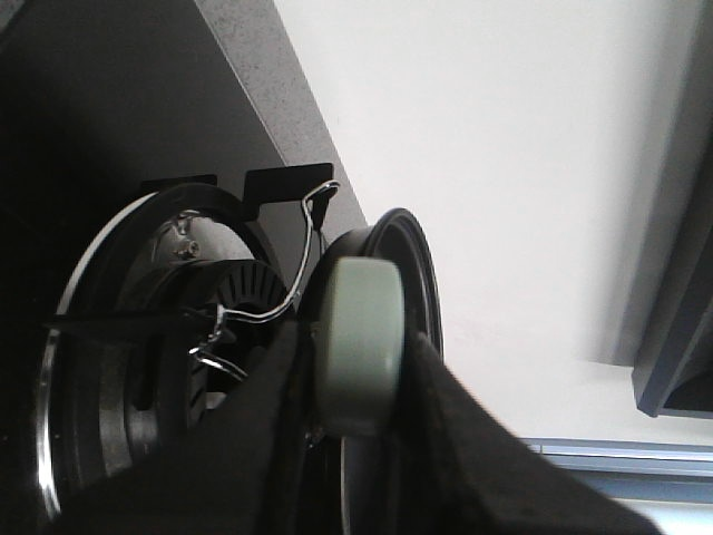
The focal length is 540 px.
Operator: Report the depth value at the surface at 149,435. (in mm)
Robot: 199 millimeters.
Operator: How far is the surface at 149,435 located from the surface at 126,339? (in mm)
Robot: 49 millimeters.
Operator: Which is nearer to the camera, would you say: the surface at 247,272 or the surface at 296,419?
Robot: The surface at 296,419.
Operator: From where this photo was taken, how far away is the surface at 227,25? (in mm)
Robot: 321 millimeters.
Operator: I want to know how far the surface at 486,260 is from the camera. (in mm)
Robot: 625 millimeters.
